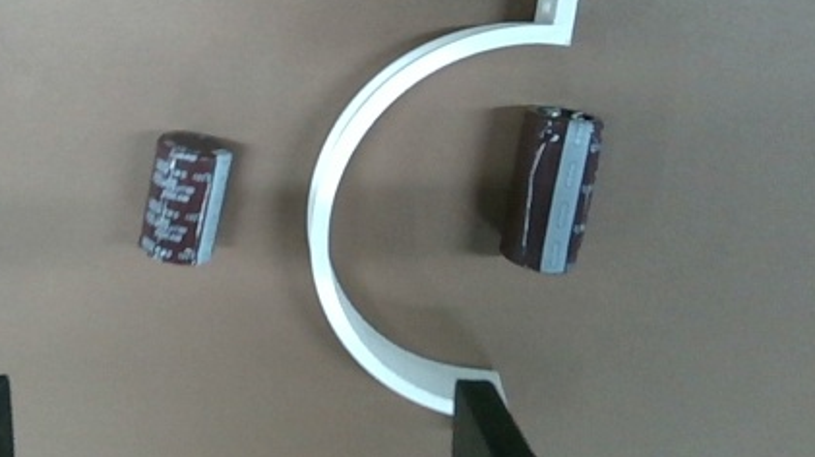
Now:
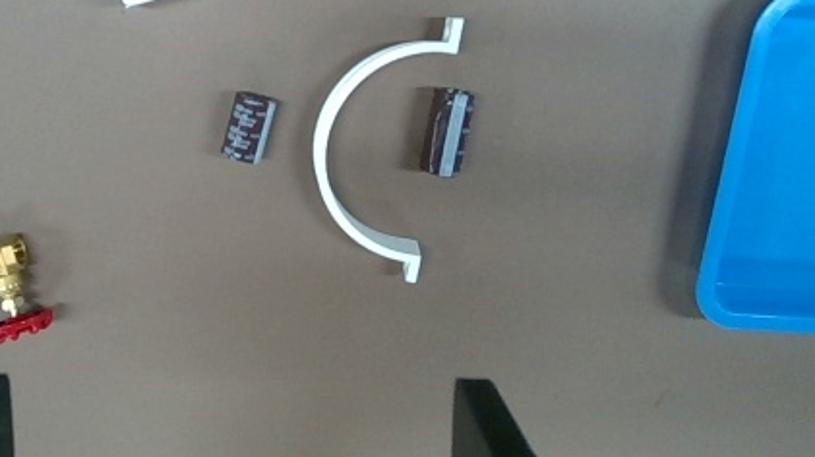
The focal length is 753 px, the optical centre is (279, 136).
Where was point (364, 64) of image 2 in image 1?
[398, 71]
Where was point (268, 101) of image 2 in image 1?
[216, 151]
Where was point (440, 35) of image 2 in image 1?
[532, 12]
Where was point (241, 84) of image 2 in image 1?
[169, 118]
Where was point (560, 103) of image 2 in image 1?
[754, 125]
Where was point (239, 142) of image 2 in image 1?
[165, 229]
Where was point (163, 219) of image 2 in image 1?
[56, 355]
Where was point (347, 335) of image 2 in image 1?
out of view
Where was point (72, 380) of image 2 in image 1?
out of view
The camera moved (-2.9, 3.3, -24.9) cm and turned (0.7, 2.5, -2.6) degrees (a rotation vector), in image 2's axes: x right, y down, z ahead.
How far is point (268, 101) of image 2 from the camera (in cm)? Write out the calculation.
Match in image 1: (216, 151)
Lens distortion: small
Corrected for the turn = (216, 151) rotated by (-0.7, -2.5, 2.6) degrees = (182, 157)
Disparity in x = 182 - 268 = -86 px
Pixels from centre = 182 - 279 = -97 px
Depth = (focal length * move right - pixels from centre * move ahead) / disparity = (753 * (-2.9) - (-97) * (-24.9)) / (-86) = (-2183.7 - 2415.3) / (-86) = -4599 / (-86) = 53.5 cm
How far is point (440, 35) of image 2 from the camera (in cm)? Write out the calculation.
Match in image 1: (532, 12)
Lens distortion: small
Corrected for the turn = (532, 12) rotated by (-0.7, -2.5, 2.6) degrees = (501, 34)
Disparity in x = 501 - 440 = 61 px
Pixels from centre = 501 - 279 = 222 px
Depth = (focal length * move right - pixels from centre * move ahead) / disparity = (753 * (-2.9) - 222 * (-24.9)) / 61 = (-2183.7 - (-5527.8)) / 61 = 3344.1 / 61 = 54.8 cm
